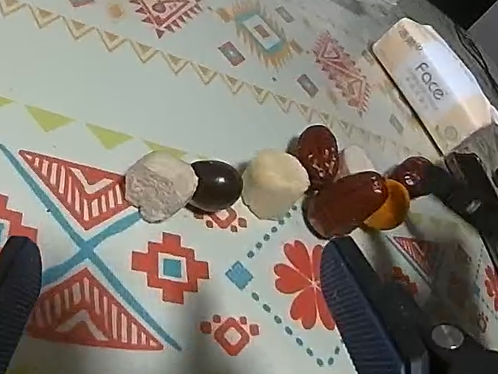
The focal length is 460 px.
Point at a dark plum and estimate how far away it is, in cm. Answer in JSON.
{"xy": [216, 184], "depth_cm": 20.6}
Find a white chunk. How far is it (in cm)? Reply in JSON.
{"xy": [274, 184], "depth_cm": 22.5}
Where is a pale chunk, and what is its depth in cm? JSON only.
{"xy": [156, 187], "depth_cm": 19.2}
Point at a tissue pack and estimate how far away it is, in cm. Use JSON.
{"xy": [434, 79], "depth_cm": 40.2}
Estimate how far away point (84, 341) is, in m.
0.155
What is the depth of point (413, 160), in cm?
31.7
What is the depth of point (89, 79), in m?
0.237
